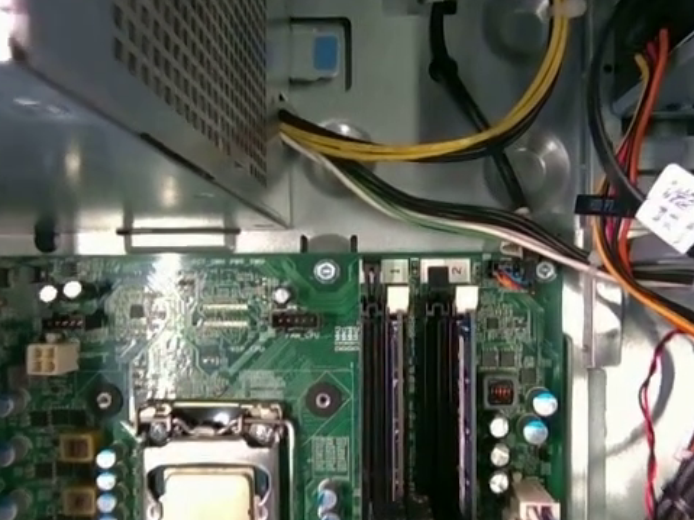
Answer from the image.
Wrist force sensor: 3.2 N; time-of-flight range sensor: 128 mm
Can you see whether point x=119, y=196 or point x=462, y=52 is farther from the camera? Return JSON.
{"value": "point x=462, y=52"}
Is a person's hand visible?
No, none is visible.
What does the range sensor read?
The time-of-flight range sensor reads 128 mm.
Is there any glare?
Yes, light reflects brightly off the metal and part of the board.
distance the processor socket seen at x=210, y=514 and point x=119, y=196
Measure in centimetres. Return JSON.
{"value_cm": 11.2}
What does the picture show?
It shows the inside of a computer case, with a green circuit board, a perforated metal box and bundles of colored wires.
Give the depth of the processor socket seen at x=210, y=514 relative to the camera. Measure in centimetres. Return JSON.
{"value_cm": 18.6}
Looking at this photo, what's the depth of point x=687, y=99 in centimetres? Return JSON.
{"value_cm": 17.9}
